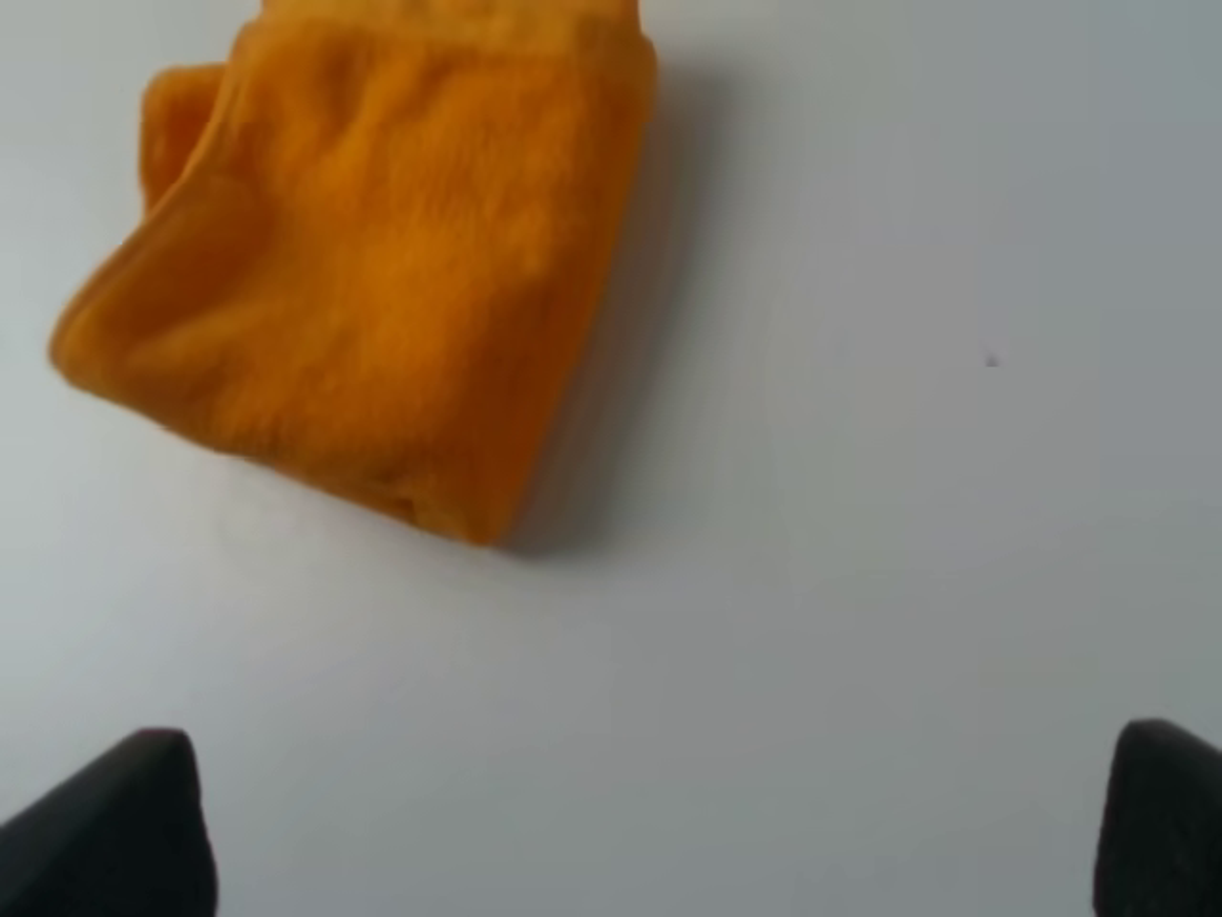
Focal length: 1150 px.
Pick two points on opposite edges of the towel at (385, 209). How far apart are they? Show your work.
Real size ≈ 18.4 cm
Opposite edges: (144, 119), (601, 291)
Size in pixels = √((601 − 144)² + (291 − 119)²) = 488 px
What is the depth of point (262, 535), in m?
0.443
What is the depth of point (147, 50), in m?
0.541
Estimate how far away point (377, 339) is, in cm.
37.4
